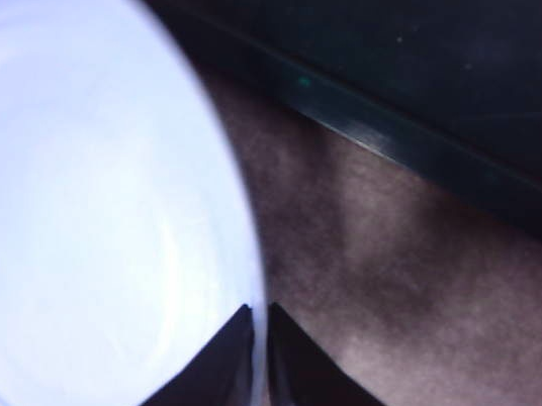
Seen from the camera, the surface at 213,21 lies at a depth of 0.130 metres.
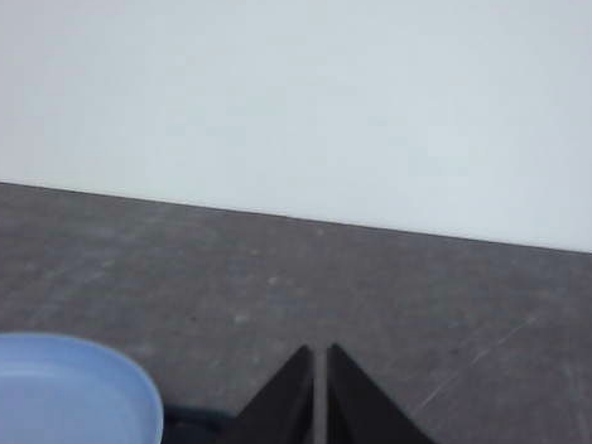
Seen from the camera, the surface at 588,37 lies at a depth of 0.648 metres.
